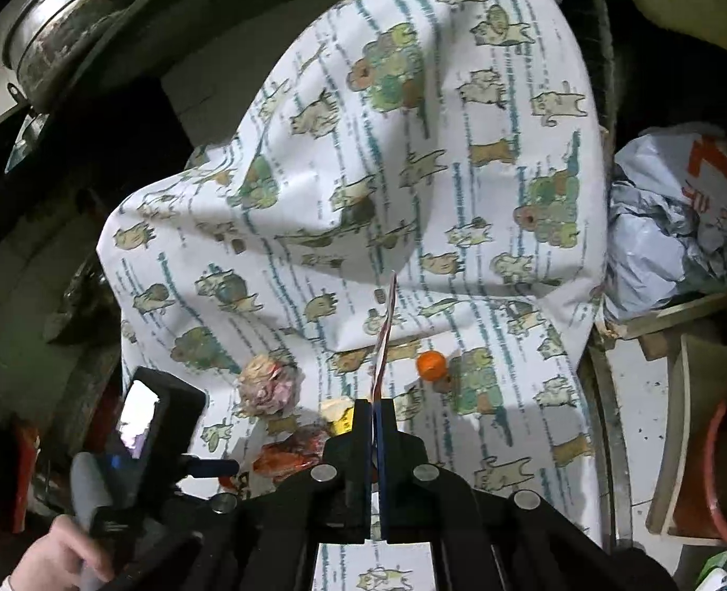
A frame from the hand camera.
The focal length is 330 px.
Can you tell how far the surface at (x=417, y=182) is from the camera?
[1] 0.274 m
[2] 0.156 m
[3] 0.051 m
[4] 0.089 m

[1]

What is the depth separation between the surface at (x=378, y=149) and the surface at (x=118, y=165), the farther of the two?
[1] 0.159 m
[2] 0.351 m
[3] 0.236 m

[3]

What is the depth value of the surface at (x=194, y=254)?
[1] 0.893 m
[2] 0.493 m
[3] 0.150 m
[4] 0.272 m

[4]

For the surface at (x=451, y=536) and the surface at (x=173, y=107), which is farther from the camera?
[1] the surface at (x=451, y=536)
[2] the surface at (x=173, y=107)

[2]

